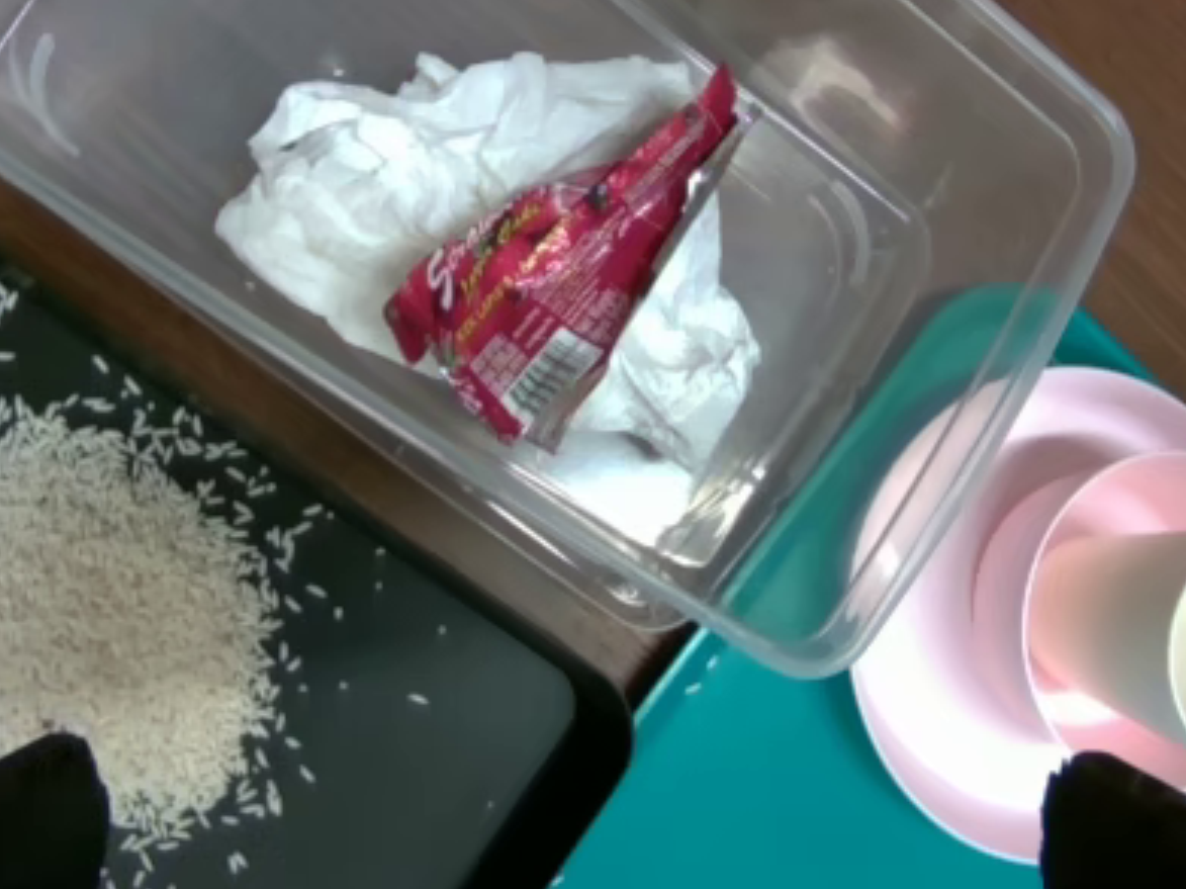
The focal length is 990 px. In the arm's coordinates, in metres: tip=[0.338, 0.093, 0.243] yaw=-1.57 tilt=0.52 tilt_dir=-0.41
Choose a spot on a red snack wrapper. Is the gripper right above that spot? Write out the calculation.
Red snack wrapper: at (520, 298)
Where the gripper would land: (412, 554)
Gap right in the image ~ 0.027 m
Gap up in the image ~ 0.081 m
Image right, in the arm's axes = (cos(yaw), sin(yaw)) = (cos(-1.57), sin(-1.57)) = (0.001, -1.000)
Image up, in the arm's axes = (-sin(yaw), cos(yaw)) = (1.000, 0.001)
Move = gap right * image right + gap up * image up = 0.027 * (0.001, -1.000) + 0.081 * (1.000, 0.001) = (0.081, -0.027) m
Target = tip + move = (0.338, 0.093) + (0.081, -0.027) = (0.419, 0.066) m
Length of the move = sqrt(0.081**2 + (-0.027)**2) = 0.085 m
Lined up (within 0.02 m)? 0.085 >= 0.02, so no
